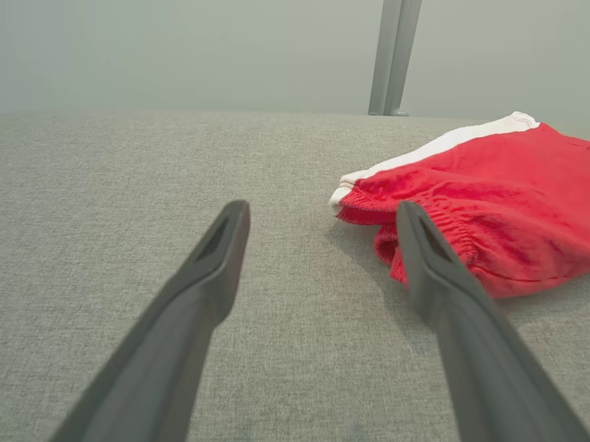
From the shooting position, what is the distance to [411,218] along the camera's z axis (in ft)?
0.322

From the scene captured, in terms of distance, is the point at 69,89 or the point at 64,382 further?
the point at 69,89

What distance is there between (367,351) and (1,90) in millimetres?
855

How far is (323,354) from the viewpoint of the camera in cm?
19.2

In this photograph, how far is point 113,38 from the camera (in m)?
0.644

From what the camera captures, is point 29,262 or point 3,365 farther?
point 29,262

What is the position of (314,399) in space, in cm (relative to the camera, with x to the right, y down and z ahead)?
(0.9, 8.3, 17.8)

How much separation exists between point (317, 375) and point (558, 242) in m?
0.138

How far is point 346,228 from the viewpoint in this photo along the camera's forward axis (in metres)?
0.258

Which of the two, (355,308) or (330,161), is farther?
(330,161)

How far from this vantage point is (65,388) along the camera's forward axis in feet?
0.591

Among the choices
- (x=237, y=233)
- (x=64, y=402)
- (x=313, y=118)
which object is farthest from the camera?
(x=313, y=118)

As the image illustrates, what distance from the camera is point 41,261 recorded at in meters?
0.235

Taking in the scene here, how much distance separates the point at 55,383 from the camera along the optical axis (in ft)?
0.597

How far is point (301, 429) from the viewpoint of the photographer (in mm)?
169

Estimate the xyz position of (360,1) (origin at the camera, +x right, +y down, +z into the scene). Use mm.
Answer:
(112, -379, 603)

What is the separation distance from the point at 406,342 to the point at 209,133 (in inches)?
10.66

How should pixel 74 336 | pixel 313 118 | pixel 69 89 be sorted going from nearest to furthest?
pixel 74 336 < pixel 313 118 < pixel 69 89

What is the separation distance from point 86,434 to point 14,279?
0.719 feet

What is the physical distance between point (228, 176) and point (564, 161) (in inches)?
11.52

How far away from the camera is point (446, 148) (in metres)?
0.302

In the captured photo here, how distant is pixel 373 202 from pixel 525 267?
3.45 inches

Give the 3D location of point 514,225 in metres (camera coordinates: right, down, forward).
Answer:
(0.107, 0.002, 0.177)
